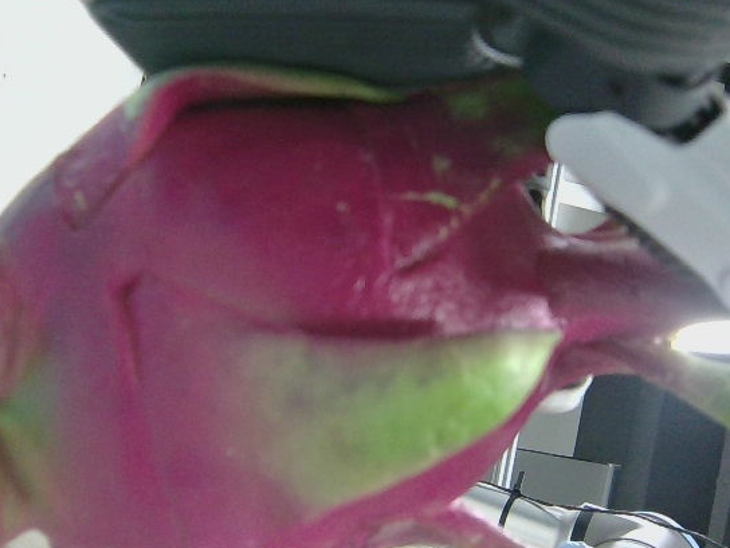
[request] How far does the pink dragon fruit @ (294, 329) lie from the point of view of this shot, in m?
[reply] It's 0.091 m away.
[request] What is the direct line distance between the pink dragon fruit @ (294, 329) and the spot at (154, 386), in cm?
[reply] Approximately 2.3 cm.
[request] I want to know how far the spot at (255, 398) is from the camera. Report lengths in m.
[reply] Roughly 0.090 m from the viewpoint.
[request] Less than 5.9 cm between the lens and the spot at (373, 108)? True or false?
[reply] false
